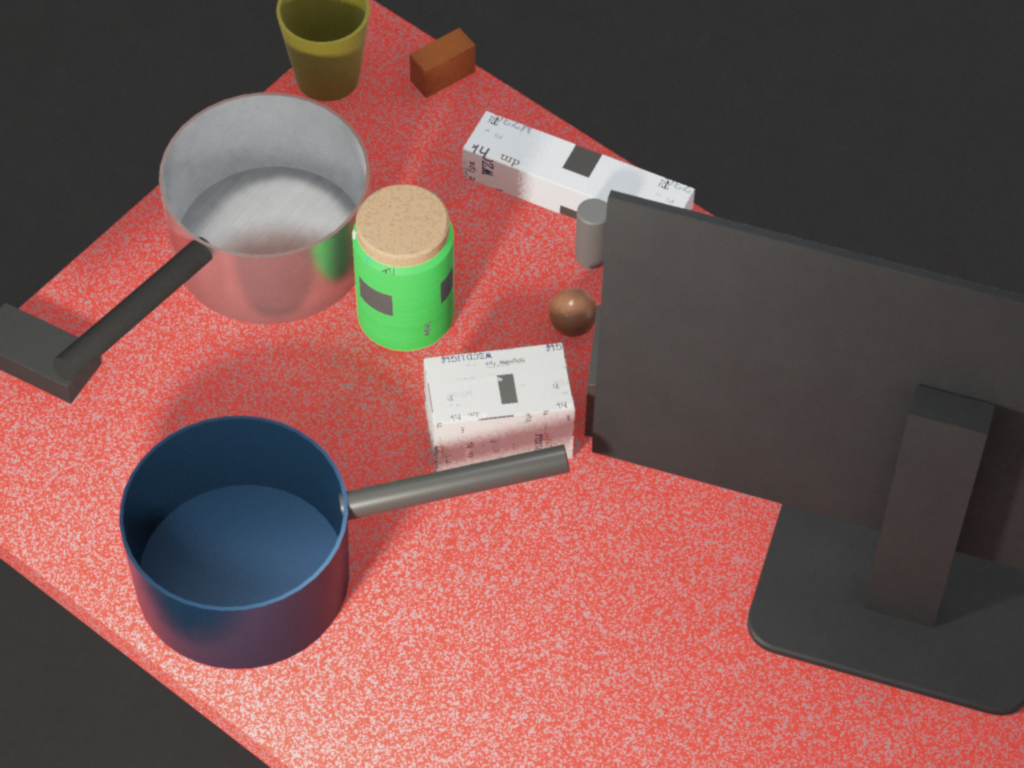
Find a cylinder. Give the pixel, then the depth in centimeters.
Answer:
(590, 233), 225.8 centimeters

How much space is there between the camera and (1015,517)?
2.00 metres

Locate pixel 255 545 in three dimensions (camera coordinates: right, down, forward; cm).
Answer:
(-19.9, 12.5, 214.2)

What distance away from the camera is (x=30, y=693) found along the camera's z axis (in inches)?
115.98

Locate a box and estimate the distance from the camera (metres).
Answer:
[37,352], 2.215 metres

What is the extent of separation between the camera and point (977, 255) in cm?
328.5

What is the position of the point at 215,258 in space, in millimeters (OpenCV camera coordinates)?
(-236, -100, 2199)

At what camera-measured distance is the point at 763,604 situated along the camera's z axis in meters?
2.11

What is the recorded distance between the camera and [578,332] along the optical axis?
7.348 feet

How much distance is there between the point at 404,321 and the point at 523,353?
0.11 metres

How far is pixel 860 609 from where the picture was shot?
2.11 metres

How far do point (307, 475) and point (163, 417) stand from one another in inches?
6.01

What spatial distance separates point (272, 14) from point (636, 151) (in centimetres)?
50.3

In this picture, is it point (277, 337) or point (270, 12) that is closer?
point (277, 337)

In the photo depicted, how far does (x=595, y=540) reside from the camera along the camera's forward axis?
2.15 meters

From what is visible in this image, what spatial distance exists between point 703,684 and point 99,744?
3.359ft

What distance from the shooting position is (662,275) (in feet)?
6.21

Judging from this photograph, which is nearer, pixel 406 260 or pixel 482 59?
pixel 406 260
